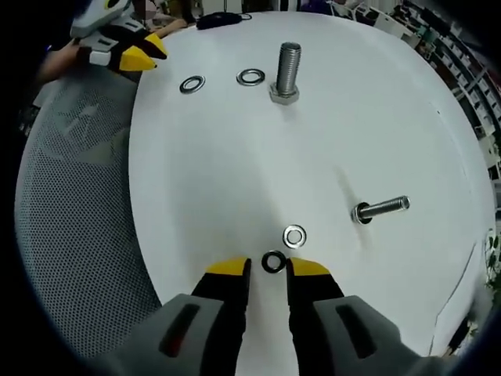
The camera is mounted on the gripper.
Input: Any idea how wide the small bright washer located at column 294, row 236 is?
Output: 0.02 metres
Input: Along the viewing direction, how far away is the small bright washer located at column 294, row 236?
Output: 0.13 metres
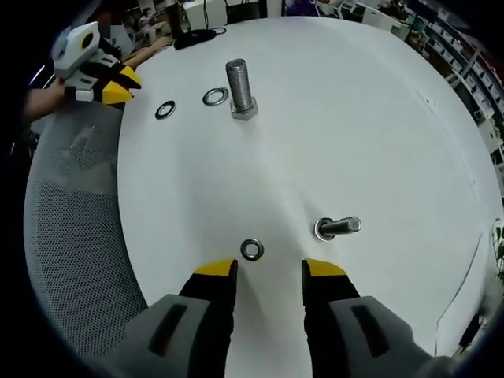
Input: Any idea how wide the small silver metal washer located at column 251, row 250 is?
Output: 0.02 metres
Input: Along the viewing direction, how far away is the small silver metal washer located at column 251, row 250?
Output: 0.14 metres
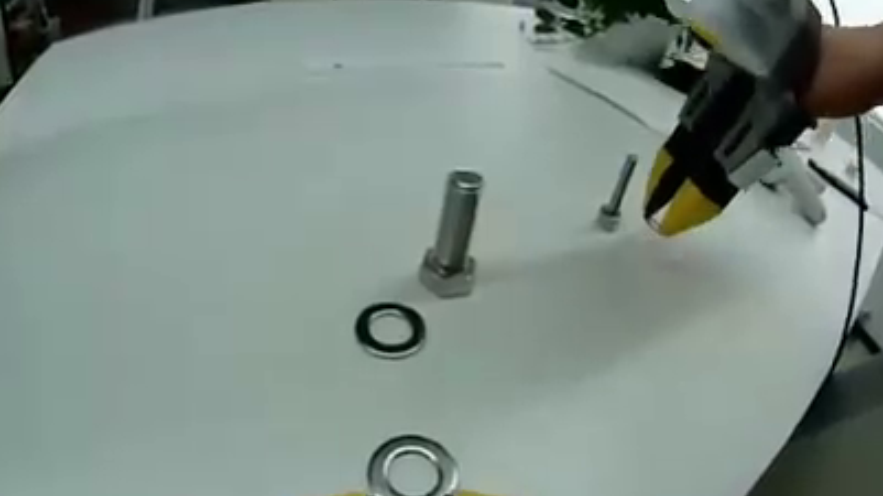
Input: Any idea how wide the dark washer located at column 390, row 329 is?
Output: 0.04 metres
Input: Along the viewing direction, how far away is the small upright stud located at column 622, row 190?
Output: 0.31 metres
